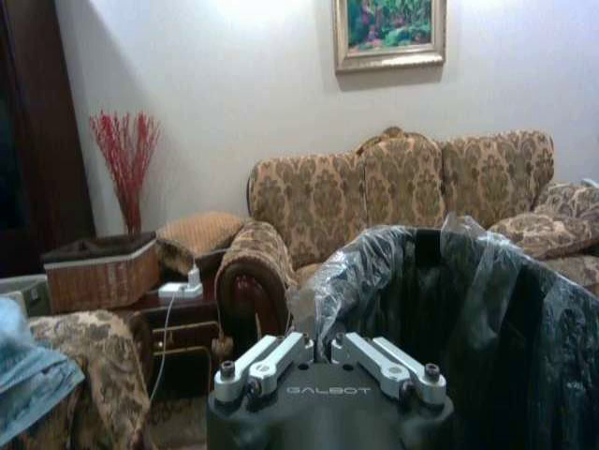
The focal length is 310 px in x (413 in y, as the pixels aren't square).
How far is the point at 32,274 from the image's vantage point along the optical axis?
5.673 ft

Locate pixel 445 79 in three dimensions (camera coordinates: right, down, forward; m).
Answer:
(1.002, -0.778, 2.155)

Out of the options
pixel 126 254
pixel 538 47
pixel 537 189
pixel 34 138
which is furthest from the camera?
pixel 538 47

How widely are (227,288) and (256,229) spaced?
16.99 inches

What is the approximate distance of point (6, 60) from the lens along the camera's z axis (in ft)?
5.15

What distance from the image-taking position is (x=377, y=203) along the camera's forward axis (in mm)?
1904

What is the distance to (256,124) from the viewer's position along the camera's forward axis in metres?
2.09

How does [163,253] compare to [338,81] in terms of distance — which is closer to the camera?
[163,253]

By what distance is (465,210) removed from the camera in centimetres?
173.4

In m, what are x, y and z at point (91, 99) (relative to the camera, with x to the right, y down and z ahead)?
(-1.398, -0.616, 1.984)

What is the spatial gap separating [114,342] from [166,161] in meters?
1.41

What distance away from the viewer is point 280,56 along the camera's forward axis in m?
2.05

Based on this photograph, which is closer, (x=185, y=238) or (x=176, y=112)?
(x=185, y=238)

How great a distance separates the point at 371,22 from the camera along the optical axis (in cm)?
208.3

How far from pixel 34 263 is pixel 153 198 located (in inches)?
27.23

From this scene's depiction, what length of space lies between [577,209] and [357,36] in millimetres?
1516

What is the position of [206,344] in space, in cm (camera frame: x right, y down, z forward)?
(-45.5, 41.6, 140.8)

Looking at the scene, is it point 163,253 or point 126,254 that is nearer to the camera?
point 126,254

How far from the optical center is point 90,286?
53.99 inches

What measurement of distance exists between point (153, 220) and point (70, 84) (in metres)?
0.82

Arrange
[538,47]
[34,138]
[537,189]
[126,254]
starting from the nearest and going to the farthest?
[126,254], [34,138], [537,189], [538,47]

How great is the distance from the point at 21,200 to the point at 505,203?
2.84 m

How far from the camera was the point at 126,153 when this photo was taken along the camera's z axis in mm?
1917
